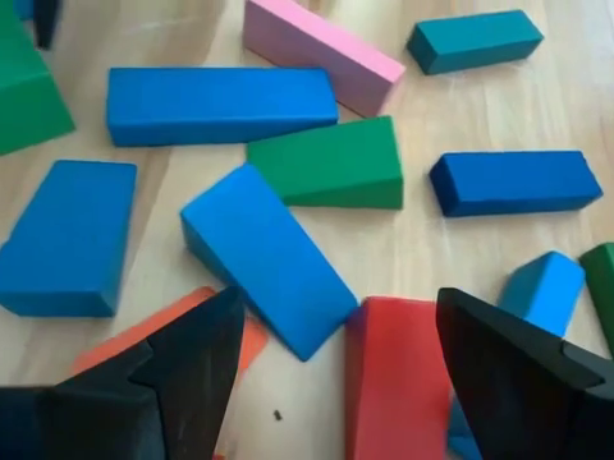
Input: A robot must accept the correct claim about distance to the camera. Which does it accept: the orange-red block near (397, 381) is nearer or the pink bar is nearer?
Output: the orange-red block is nearer
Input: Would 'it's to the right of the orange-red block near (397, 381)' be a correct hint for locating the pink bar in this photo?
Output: no
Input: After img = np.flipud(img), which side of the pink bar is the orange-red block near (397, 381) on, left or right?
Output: right
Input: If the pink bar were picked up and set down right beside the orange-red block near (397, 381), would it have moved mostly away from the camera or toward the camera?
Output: toward the camera
